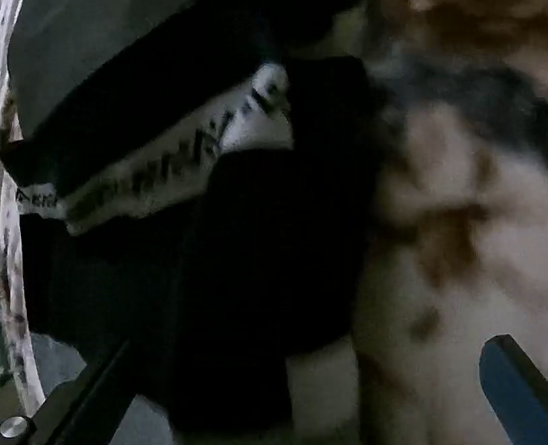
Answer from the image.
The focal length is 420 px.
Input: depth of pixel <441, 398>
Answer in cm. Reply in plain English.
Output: Seen from the camera, pixel <441, 398> lies at a depth of 13 cm.
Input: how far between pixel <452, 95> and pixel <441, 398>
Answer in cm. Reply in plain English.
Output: Pixel <441, 398> lies at a distance from pixel <452, 95> of about 11 cm.
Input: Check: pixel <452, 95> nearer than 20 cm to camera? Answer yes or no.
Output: Yes.
